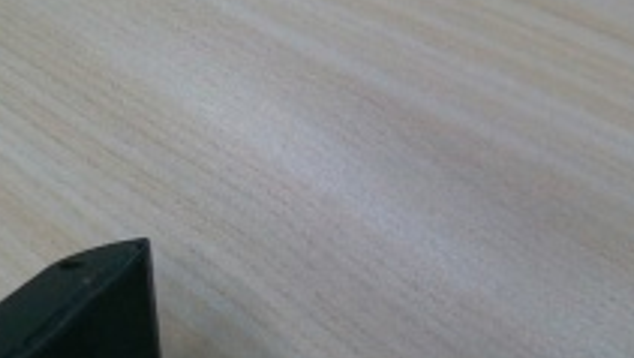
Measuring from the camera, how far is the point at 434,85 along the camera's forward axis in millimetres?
123

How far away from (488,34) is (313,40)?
0.034 metres

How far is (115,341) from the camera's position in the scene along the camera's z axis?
7.3cm

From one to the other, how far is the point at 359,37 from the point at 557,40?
39mm

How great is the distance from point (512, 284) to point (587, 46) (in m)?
0.053

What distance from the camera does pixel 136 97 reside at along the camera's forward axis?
128 millimetres

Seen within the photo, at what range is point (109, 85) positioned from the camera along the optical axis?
5.12 inches

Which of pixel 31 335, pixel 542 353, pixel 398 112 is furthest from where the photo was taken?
pixel 398 112

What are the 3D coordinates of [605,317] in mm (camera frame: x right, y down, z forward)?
(46, 22, 97)

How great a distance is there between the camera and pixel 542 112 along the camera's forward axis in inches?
4.63

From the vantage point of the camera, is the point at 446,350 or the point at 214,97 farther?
the point at 214,97

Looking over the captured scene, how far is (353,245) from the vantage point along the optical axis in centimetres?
10.8

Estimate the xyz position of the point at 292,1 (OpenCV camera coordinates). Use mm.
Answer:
(-4, -36, 136)

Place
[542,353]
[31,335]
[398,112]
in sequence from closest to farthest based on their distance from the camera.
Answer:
1. [31,335]
2. [542,353]
3. [398,112]

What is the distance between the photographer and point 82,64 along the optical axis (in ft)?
0.438

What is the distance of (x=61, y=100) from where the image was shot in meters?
0.129

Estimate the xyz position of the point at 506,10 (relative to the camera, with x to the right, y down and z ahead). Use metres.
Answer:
(0.038, -0.034, 0.130)

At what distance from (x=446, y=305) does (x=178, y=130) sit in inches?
2.27

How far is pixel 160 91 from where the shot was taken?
128mm

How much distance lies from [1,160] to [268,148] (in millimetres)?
48

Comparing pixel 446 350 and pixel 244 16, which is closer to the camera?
pixel 446 350

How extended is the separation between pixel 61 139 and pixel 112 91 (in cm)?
1.3

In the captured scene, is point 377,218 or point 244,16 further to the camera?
point 244,16
